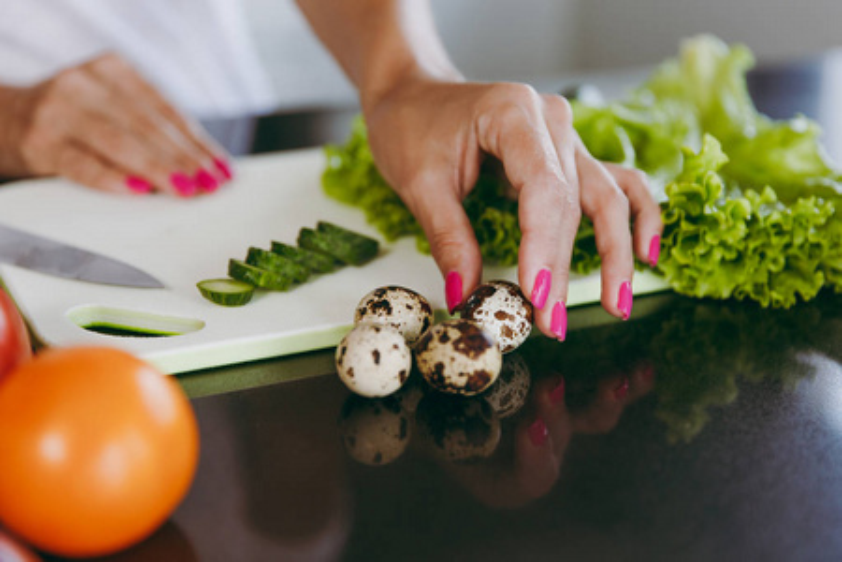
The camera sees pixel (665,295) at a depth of 53.7 cm.
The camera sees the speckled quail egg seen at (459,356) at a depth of 44.3 cm.
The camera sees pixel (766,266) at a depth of 51.6 cm.
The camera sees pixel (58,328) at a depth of 49.5 cm.
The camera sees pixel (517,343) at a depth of 47.6 cm.
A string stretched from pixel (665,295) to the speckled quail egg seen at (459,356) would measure 13.2 cm.
